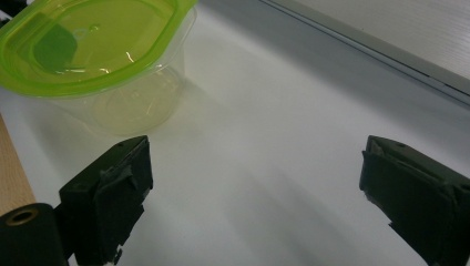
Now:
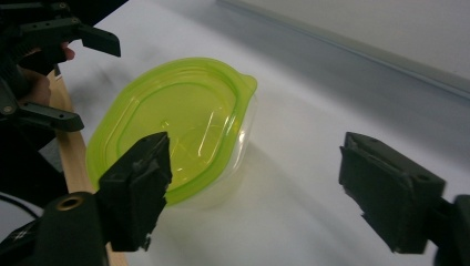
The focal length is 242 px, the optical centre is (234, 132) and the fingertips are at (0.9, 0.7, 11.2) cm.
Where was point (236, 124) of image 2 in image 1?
[171, 30]
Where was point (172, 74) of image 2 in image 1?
out of view
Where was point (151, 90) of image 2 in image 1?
[80, 0]
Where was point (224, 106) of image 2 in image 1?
[161, 16]
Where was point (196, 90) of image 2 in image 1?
[134, 5]
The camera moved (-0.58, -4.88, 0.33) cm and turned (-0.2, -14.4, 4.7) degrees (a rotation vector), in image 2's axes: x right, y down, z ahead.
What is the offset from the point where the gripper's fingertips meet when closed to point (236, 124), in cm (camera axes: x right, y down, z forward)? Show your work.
Same point in image 1: (171, 30)
Lens distortion: small
Without the rotation = (171, 30) rotated by (0.2, 14.4, -4.7) degrees = (225, 36)
Disparity in y = 36 − 124 = -88 px
Pixels from centre = 36 − 132 = -96 px
Depth = (focal length × move down − pixels from centre × move ahead) ÷ disparity = (242 × (-4.88) − (-96) × 0.33) ÷ (-88) = (-1180.96 − (-31.68)) ÷ (-88) = -1149.28 ÷ (-88) = 13.1 cm
Right of the camera = (x − centre x) × depth ÷ focal length = (236 − 234) × 13.1 ÷ 242 = 0.1 cm
Down from the camera = (y − centre y) × depth ÷ focal length = (124 − 132) × 13.1 ÷ 242 = -0.4 cm
Offset = (right, down, depth) − fingertips = (0.1, -0.4, 13.1) − (0.9, 0.7, 11.2) = (-0.8, -1.1, 1.9) cm
Would the fingertips close on that exact spot? no
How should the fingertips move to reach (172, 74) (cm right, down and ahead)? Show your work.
Same point in image 1: out of view, so can't triangulate
Depth ≈ 17.1 cm
Right of the camera = (x − centre x) × depth ÷ focal length = (172 − 234) × 17.1 ÷ 242 = -4.4 cm
Down from the camera = (y − centre y) × depth ÷ focal length = (74 − 132) × 17.1 ÷ 242 = -4.1 cm
Offset = (right, down, depth) − fingertips = (-4.4, -4.1, 17.1) − (0.9, 0.7, 11.2) = (-5.3, -4.8, 5.9) cm
Would the fingertips close on that exact spot? no
